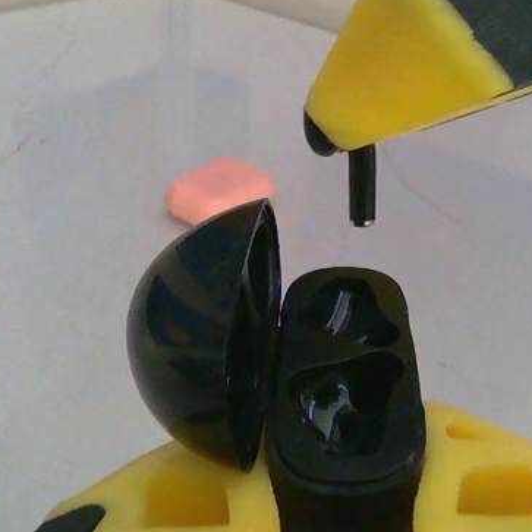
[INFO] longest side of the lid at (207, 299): 0.030 meters
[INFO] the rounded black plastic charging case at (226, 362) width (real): 0.044 meters
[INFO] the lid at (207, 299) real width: 0.021 meters
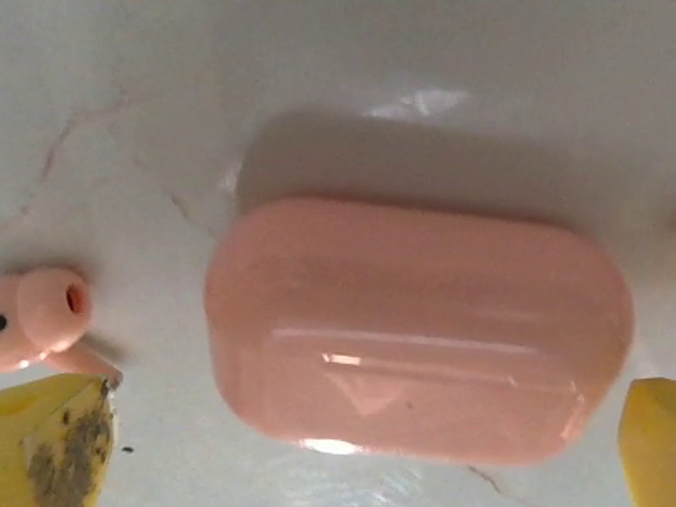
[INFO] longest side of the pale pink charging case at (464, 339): 0.057 meters
